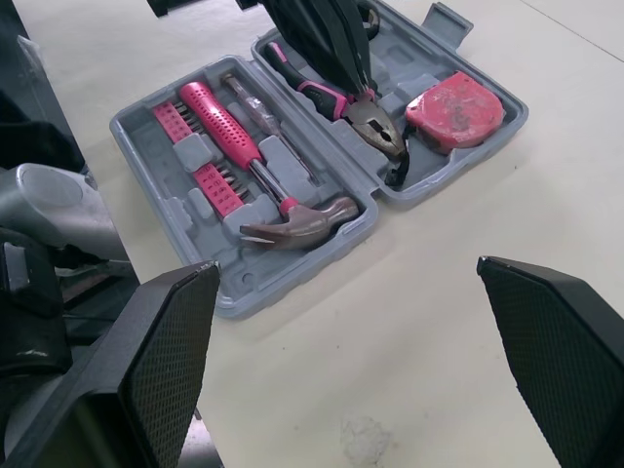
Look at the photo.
Question: the depth at the hammer @ [258, 175]? Measure in millimeters.
Answer: around 266 millimetres

Question: Check whether the distance from the camera to the point at [296, 303] is below 460 millimetres. Write 1 for yes and 0 for no.
Answer: 1

Question: What is the distance between the red tape measure @ [455, 108] and the hammer @ [258, 175], measured point to point? Measure in millimeters.
Answer: around 143 millimetres

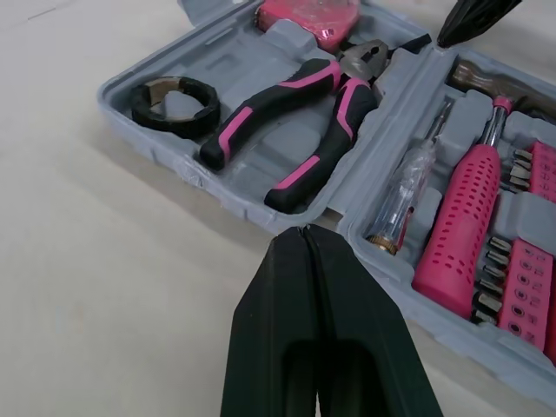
Question: the depth at the point at [403, 160]? Measure in millimeters.
Answer: around 169 millimetres

Question: Check whether the distance from the camera to the pink screwdriver @ [462, 226] is below 230 millimetres. Write 1 for yes and 0 for no.
Answer: 1

Question: What is the distance between the pink screwdriver @ [462, 226] and the point at [412, 87], measured point to point? Measure in millimeters.
Answer: around 96 millimetres

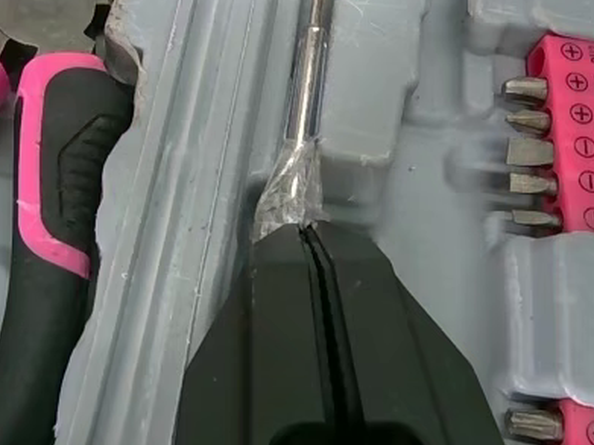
Question: the depth at the pink-handled pliers @ [34, 132]? Measure in millimeters.
Answer: around 106 millimetres

Question: Check whether the distance from the camera to the slim screwdriver @ [306, 70] is below 200 millimetres. Write 1 for yes and 0 for no.
Answer: 1

Question: What is the distance between the point at [333, 315] and the point at [351, 56], measured point to point? Measure in millimeters.
Answer: around 71 millimetres

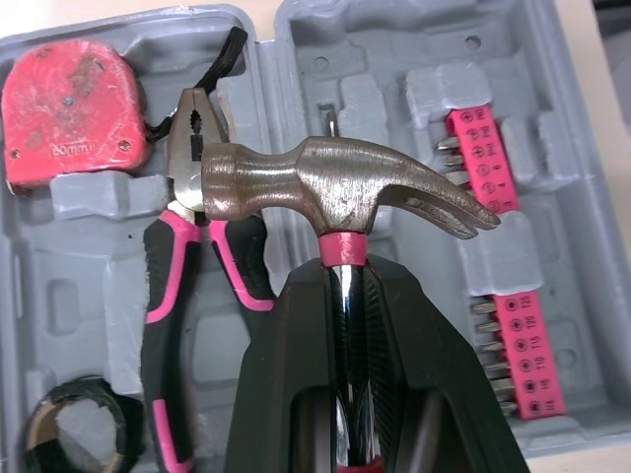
Question: the depth at the point at [143, 83]? Measure in millimeters.
Answer: around 177 millimetres

Question: Check whether the distance from the camera to the red tape measure @ [69, 104] is below 100 millimetres. Write 1 for yes and 0 for no.
Answer: 0

Question: What is the distance between the hammer @ [335, 191] and the pink-handled pliers @ [183, 256], measured point to point? Measure in millimeters.
Answer: around 87 millimetres

